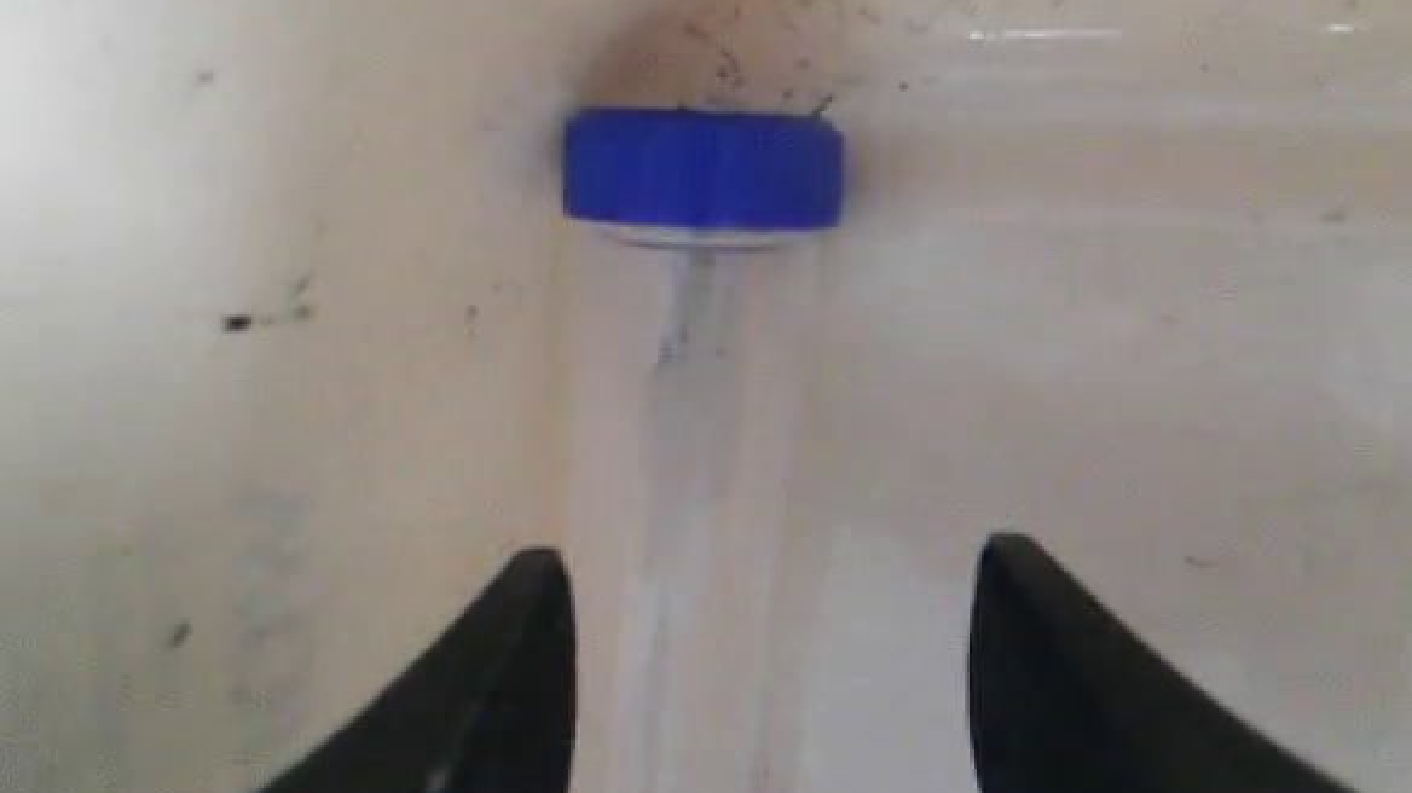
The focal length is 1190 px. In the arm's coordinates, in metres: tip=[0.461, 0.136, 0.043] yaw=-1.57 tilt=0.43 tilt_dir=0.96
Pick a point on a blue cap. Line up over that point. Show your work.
Blue cap: at (702, 168)
Spot straight below the gripper: (874, 513)
Gap right in the image ≈ -0.013 m
Gap up in the image ≈ 0.046 m
Image right, in the arm's axes = (cos(yaw), sin(yaw)) = (cos(-1.57), sin(-1.57)) = (0.001, -1.000)
Image up, in the arm's axes = (-sin(yaw), cos(yaw)) = (1.000, 0.001)
Move = gap right × image right + gap up × image up = -0.013 × (0.001, -1.000) + 0.046 × (1.000, 0.001) = (0.046, 0.013) m
Goal = tip + move = (0.461, 0.136) + (0.046, 0.013) = (0.507, 0.149) m
Length of the move = √(0.046² + 0.013²) = 0.048 m
Lined up before moving (within 0.02 m)? 0.048 ≥ 0.02, so no
